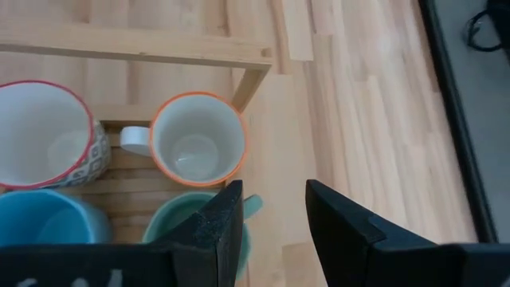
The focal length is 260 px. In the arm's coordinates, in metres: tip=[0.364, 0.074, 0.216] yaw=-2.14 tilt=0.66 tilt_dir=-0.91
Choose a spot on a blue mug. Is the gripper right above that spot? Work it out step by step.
Blue mug: at (44, 217)
Where the gripper would land: (216, 206)
Error right in the image ≈ -0.174 m
Error up in the image ≈ -0.013 m
Image right, in the arm's axes = (cos(yaw), sin(yaw)) = (cos(-2.14), sin(-2.14)) = (-0.539, -0.842)
Image up, in the arm's axes = (-sin(yaw), cos(yaw)) = (0.842, -0.539)
Move = error right × image right + error up × image up = -0.174 × (-0.539, -0.842) + (-0.013) × (0.842, -0.539) = (0.083, 0.154) m
Goal = tip + move = (0.364, 0.074) + (0.083, 0.154) = (0.447, 0.228) m
Distance to move = √(0.083² + 0.154²) = 0.175 m
Lined up (within 0.02 m)? 0.175 ≥ 0.02, so no
